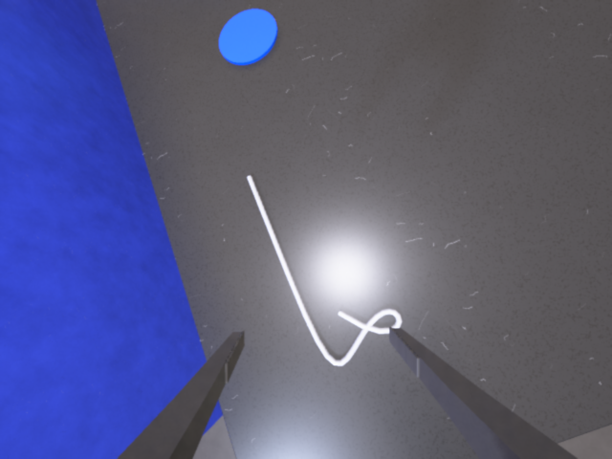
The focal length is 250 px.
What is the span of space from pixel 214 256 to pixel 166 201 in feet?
0.352

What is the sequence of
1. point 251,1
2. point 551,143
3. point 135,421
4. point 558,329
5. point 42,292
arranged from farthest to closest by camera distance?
point 135,421, point 42,292, point 251,1, point 551,143, point 558,329

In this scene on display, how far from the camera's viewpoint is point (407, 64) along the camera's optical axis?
0.988 ft

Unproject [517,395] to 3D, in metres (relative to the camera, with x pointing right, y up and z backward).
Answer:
(0.188, -0.147, -0.224)

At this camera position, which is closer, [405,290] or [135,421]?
[405,290]

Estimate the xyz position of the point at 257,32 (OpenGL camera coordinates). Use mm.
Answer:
(-67, 274, -351)

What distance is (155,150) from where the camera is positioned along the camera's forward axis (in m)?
0.357

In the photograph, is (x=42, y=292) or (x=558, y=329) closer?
(x=558, y=329)

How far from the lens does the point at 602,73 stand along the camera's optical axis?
10.07 inches

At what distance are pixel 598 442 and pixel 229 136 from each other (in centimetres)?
142.6

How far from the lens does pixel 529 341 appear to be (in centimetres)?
22.9

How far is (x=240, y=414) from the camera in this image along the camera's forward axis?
0.884 feet

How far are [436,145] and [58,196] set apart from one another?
2.648ft

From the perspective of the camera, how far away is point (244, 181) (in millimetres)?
319

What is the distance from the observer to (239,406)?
271 mm

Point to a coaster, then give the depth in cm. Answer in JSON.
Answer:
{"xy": [248, 36], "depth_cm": 35.4}

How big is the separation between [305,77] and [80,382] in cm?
66.3

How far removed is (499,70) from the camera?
27.8 centimetres
